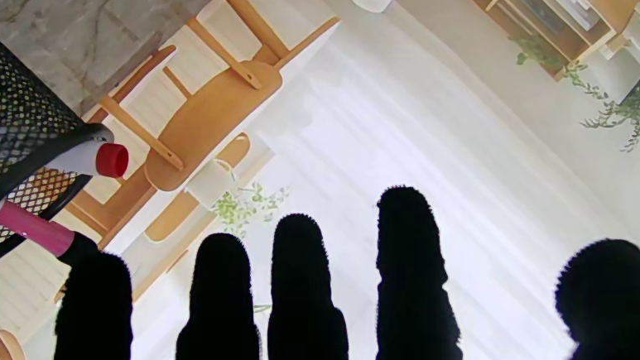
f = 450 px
From the viewpoint of this photo, the point at (29, 312) is 45 cm away.
The camera sees the point at (35, 247) at a depth of 46 cm.
The camera sees the point at (549, 42) at a depth of 53 cm.
In camera coordinates, the point at (606, 92) has a depth of 53 cm.
A string stretched from the point at (218, 77) to the point at (606, 92) would measure 45 cm.
The distance between the camera and the point at (356, 167) comes out to 48 cm.
